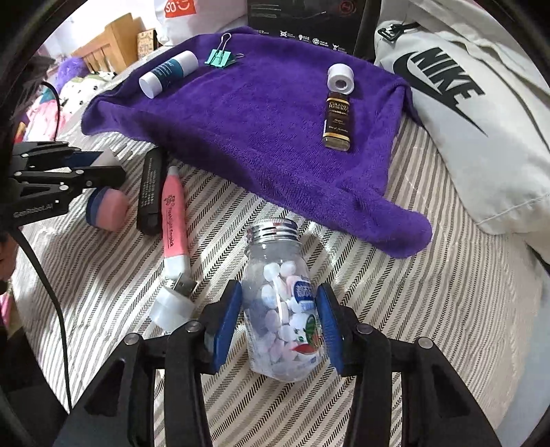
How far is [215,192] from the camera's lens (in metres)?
0.147

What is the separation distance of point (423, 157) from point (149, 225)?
0.826 ft

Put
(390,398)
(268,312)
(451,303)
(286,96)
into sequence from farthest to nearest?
(286,96) → (451,303) → (268,312) → (390,398)

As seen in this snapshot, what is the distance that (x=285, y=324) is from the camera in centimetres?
9.2

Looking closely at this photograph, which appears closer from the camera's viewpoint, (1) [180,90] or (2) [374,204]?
(2) [374,204]

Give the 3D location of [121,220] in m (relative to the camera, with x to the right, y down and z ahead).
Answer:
(-0.127, -0.011, 0.135)

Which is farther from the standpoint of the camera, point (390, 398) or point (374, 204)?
point (374, 204)

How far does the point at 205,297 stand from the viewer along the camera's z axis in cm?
12.2

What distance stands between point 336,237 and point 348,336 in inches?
2.94

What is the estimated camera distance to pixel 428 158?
0.169 m

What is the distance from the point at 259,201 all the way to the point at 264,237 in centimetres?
3.9

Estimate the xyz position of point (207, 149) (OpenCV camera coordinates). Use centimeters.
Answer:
(-4.8, -5.6, 12.6)

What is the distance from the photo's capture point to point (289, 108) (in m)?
0.175

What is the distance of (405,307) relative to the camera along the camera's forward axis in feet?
0.395

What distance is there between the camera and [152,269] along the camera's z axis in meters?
0.126

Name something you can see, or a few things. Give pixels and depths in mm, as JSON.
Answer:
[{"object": "jar", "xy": [281, 302], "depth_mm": 97}]

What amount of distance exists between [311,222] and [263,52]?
10.20 inches

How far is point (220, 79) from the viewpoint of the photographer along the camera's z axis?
19.7 centimetres
